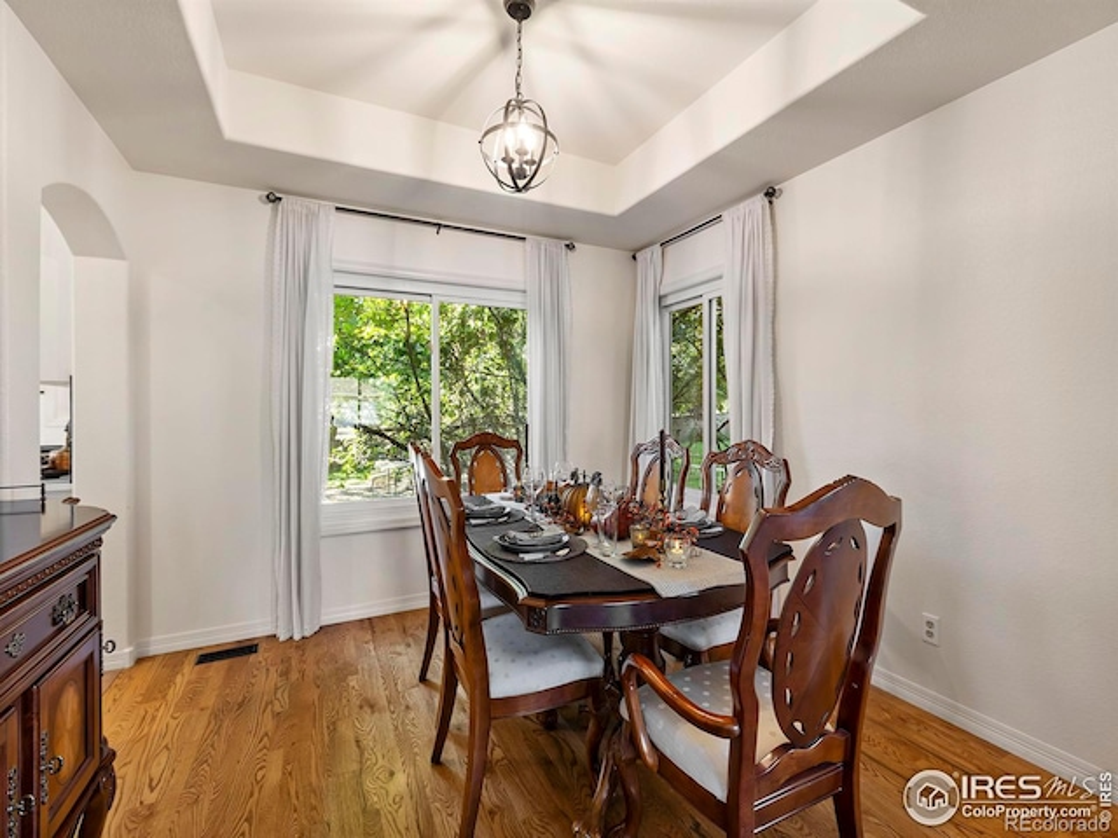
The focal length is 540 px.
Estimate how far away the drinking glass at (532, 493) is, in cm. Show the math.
Edges: (535, 468), (532, 522)
Actual size ≈ 25.9 cm
Size in the image = √((535 − 532)² + (522 − 468)²) = 54 px
Depth = focal length × actual size / size in the image = 540 × 25.9 / 54 = 259.0 cm
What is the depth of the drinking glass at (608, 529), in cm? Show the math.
Edges: (606, 502), (606, 555)
Actual size ≈ 18.9 cm
Size in the image = 555 − 502 = 53 px
Depth = focal length × actual size / size in the image = 540 × 18.9 / 53 = 192.6 cm
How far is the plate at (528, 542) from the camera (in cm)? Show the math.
Edges: (496, 542), (570, 541)
Actual size ≈ 25.5 cm
Size in the image = √((570 − 496)² + (542 − 541)²) = 74 px
Depth = focal length × actual size / size in the image = 540 × 25.5 / 74 = 186.1 cm
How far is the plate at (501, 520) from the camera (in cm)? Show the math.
Edges: (465, 522), (524, 515)
Actual size ≈ 25.8 cm
Size in the image = √((524 − 465)² + (522 − 515)²) = 59 px
Depth = focal length × actual size / size in the image = 540 × 25.8 / 59 = 236.1 cm
